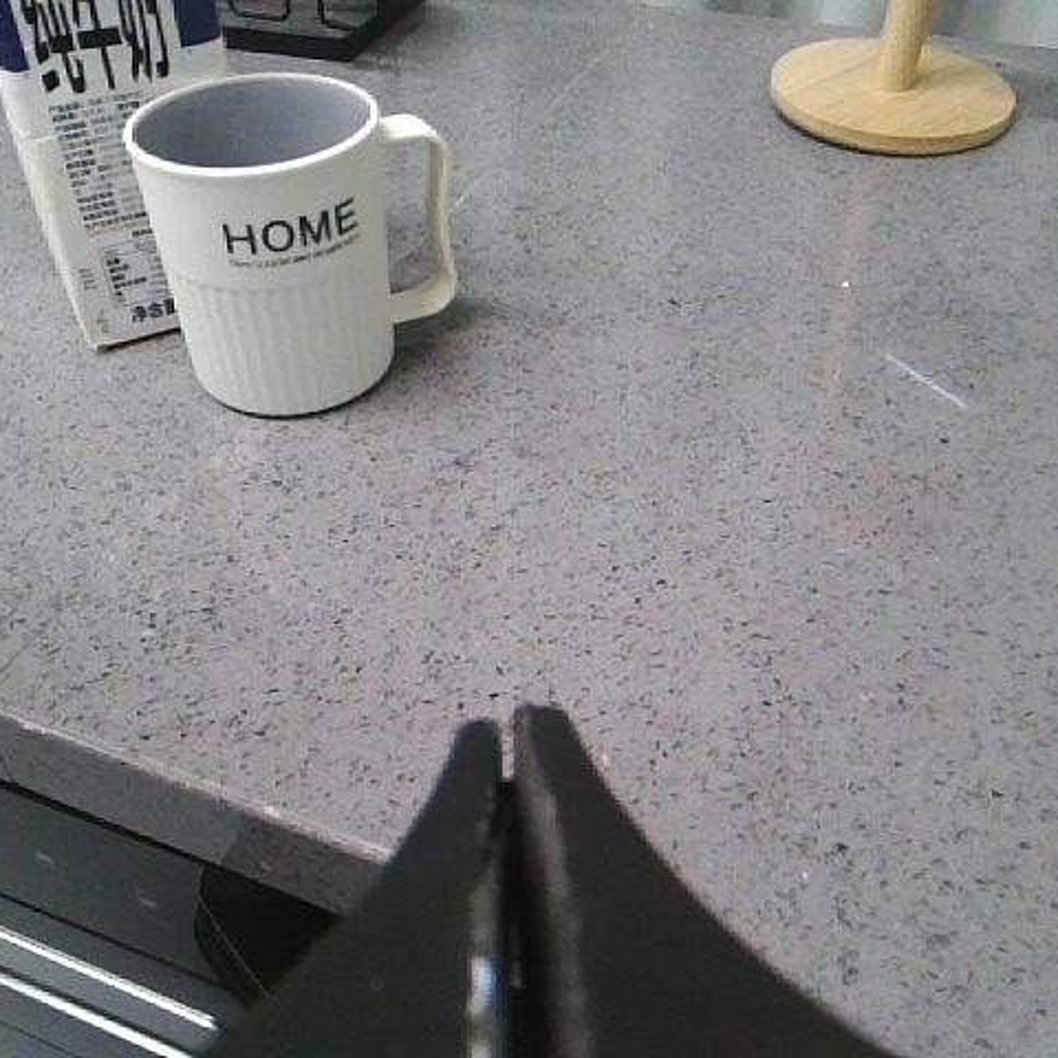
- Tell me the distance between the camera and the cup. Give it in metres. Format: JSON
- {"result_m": 0.330}
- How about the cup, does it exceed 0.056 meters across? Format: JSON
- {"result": true}
